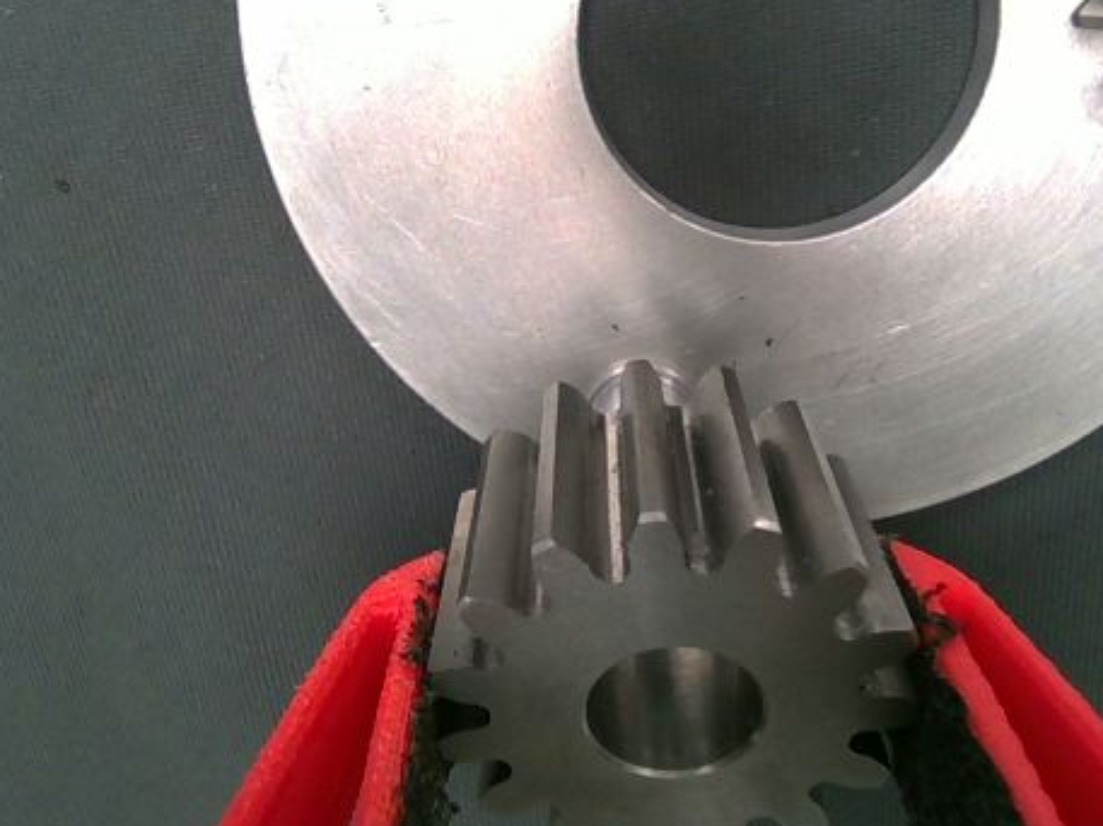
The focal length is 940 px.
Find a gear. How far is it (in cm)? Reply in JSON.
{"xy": [674, 626], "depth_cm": 7.6}
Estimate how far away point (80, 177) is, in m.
0.132
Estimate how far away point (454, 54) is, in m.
0.115
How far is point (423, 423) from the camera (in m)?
0.141
